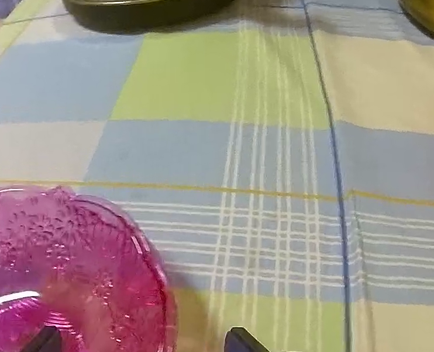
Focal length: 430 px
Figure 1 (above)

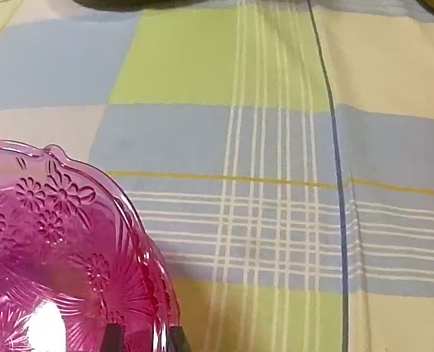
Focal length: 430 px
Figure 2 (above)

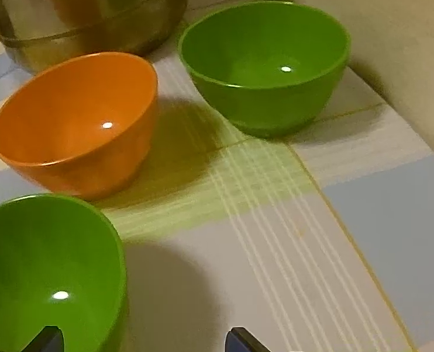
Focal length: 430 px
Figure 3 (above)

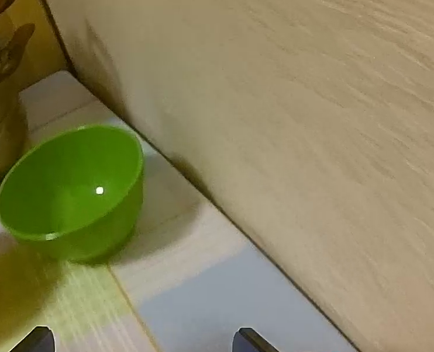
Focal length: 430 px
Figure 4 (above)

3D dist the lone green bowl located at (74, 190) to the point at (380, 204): 324 millimetres.
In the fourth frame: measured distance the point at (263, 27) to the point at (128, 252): 258 millimetres.
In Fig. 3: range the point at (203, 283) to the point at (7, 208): 146 millimetres.
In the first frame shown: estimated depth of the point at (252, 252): 253 millimetres.
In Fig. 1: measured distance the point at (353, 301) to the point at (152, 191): 147 millimetres.
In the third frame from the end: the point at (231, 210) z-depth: 273 millimetres.
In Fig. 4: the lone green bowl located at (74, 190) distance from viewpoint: 442 millimetres.
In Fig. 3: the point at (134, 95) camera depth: 381 millimetres.
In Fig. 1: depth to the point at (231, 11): 471 millimetres.
